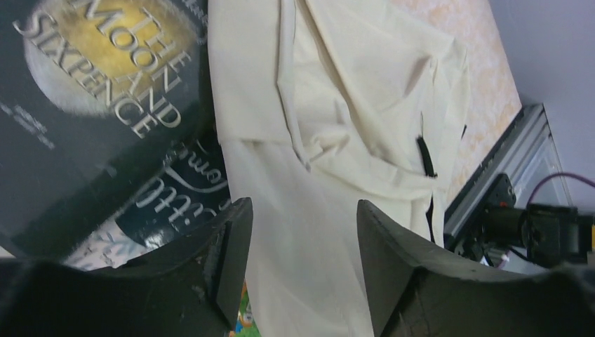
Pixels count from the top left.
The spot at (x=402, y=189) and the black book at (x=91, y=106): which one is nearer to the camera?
the black book at (x=91, y=106)

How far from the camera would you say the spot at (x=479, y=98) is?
about 50.9 cm

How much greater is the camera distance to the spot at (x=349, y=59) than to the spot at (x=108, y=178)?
about 12.8 cm

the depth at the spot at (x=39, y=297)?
about 3.5 cm

